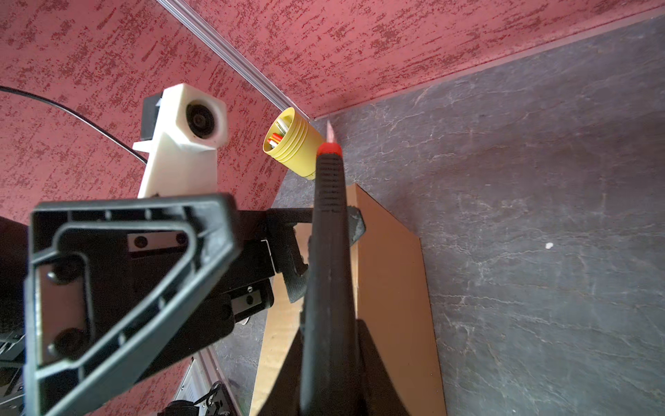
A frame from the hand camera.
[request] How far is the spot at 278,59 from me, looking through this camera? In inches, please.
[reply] Approximately 25.6 inches.
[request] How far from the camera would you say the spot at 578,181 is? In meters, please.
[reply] Close to 0.259 meters.
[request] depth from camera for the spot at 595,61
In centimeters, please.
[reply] 29.5 centimeters.
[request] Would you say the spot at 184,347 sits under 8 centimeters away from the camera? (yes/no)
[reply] no
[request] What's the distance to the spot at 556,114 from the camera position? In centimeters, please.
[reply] Approximately 30.1 centimeters.
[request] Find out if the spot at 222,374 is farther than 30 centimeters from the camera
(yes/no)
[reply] yes
